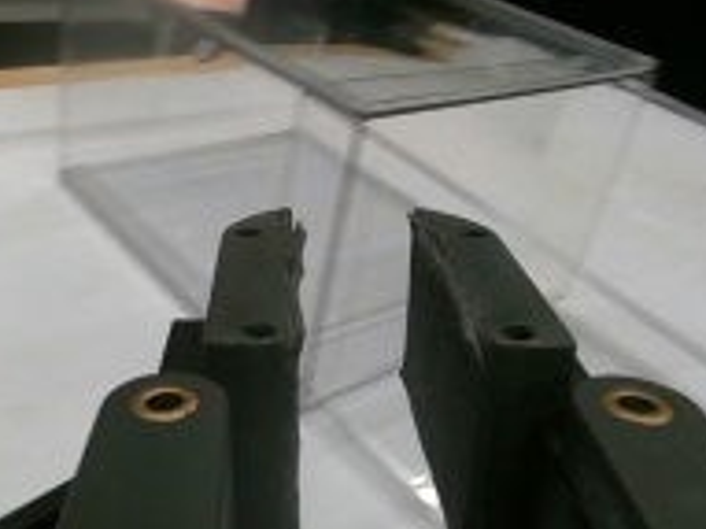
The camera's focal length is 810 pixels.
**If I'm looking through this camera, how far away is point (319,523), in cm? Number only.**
24.0

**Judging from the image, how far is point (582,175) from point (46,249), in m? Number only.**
0.220

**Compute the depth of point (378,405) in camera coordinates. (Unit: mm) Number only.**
288

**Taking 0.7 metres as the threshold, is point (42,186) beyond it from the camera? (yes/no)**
No

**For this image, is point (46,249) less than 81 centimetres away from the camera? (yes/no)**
Yes

